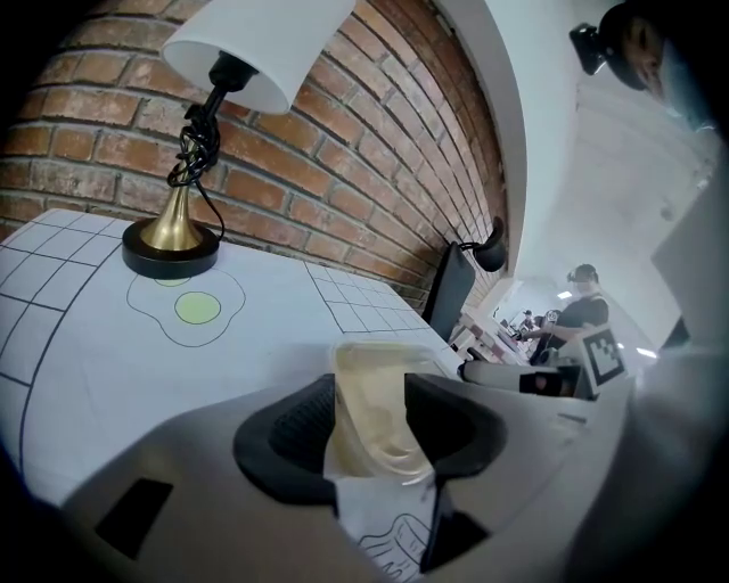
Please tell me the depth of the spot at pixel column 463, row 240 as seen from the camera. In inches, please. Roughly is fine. 30 in
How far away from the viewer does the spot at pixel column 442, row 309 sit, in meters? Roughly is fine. 0.63 m
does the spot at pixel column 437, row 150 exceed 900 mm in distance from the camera no
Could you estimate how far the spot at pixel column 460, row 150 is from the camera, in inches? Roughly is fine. 16 in
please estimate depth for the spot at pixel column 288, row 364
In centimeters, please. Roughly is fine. 15 cm
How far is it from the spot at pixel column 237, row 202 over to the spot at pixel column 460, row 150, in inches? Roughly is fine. 24 in
